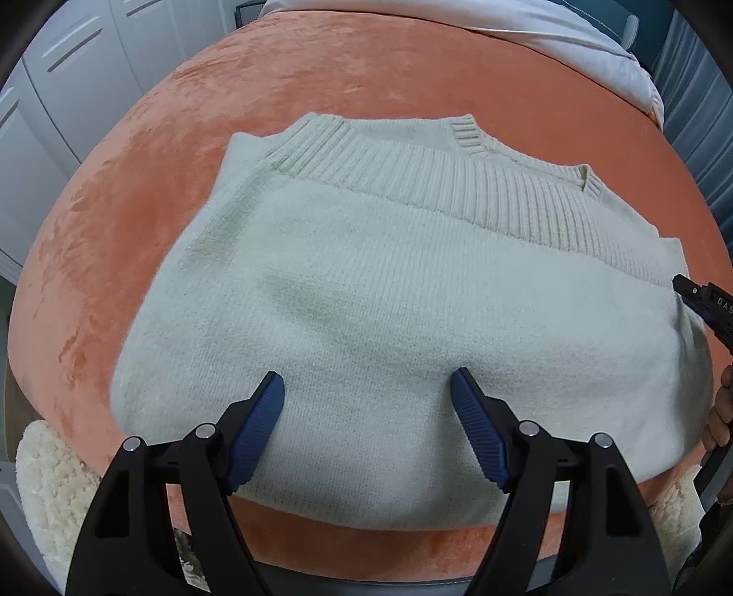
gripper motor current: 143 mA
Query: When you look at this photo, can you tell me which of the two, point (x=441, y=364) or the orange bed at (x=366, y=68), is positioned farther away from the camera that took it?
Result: The orange bed at (x=366, y=68) is the farther one.
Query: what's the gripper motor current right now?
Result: 143 mA
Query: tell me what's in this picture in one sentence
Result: a pale knitted sweater is lying on a soft orange surface, with black gripper fingers with blue tips reaching in from the bottom.
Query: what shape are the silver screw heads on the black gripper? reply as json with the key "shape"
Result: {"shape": "round"}
